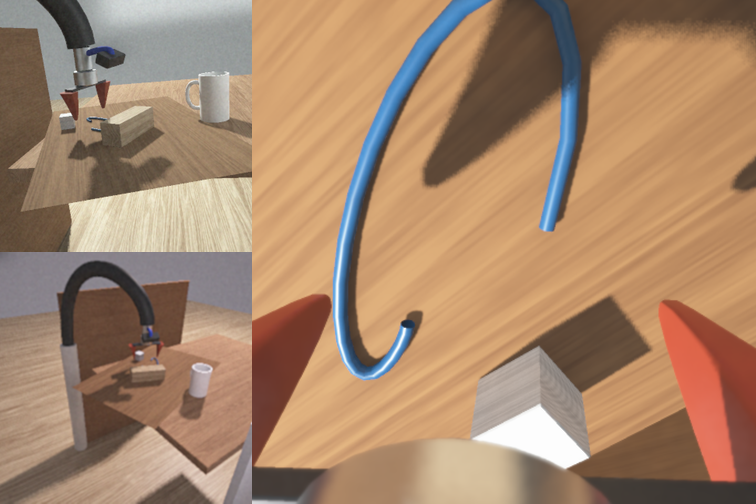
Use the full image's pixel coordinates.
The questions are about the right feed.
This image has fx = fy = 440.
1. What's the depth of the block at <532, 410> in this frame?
about 0.166 meters
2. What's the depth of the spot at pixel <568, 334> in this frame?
about 0.191 meters
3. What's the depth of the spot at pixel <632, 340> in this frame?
about 0.191 meters
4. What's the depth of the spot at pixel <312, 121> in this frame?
about 0.155 meters
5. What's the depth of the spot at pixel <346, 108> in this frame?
about 0.152 meters
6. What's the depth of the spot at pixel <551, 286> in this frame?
about 0.180 meters
